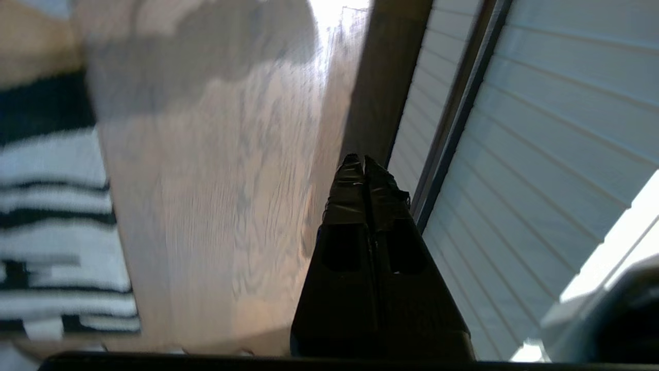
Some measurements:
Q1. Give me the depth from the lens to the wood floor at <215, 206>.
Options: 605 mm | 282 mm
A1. 605 mm

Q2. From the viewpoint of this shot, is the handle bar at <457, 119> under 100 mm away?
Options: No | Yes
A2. No

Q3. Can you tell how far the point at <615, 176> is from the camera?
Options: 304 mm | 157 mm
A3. 157 mm

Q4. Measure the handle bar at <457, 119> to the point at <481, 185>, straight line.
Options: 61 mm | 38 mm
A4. 61 mm

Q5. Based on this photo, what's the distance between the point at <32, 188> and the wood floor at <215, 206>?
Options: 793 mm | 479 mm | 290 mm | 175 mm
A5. 290 mm

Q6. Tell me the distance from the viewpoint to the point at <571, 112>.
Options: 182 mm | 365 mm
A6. 182 mm

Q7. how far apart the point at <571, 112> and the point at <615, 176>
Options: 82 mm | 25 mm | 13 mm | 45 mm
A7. 45 mm

